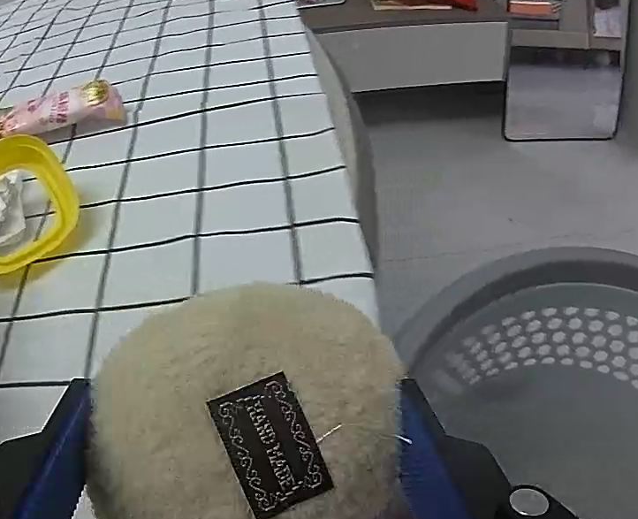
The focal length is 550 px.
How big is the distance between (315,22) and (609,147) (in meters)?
0.966

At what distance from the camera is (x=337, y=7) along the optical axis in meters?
1.331

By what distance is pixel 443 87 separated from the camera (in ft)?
5.586

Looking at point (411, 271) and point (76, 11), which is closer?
point (76, 11)

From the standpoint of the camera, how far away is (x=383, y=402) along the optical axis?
105 mm

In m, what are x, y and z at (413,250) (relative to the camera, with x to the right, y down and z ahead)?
(0.218, -0.020, 1.234)

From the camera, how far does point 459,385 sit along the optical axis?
1.019 feet

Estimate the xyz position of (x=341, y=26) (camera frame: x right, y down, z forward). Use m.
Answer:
(0.068, -0.573, 1.259)

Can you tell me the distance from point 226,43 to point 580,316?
331 mm

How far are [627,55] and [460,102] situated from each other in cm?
58.9

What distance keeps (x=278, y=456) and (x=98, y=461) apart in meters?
0.036

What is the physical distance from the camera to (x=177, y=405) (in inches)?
3.73

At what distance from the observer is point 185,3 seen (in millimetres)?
497

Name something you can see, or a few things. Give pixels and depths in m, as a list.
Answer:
- yellow tub (11, 216): 0.263 m
- bed (197, 86): 0.367 m

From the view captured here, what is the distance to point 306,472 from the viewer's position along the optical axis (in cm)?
9.4

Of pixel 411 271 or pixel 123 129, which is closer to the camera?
pixel 123 129

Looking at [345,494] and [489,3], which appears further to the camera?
[489,3]

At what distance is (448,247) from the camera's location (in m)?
1.240
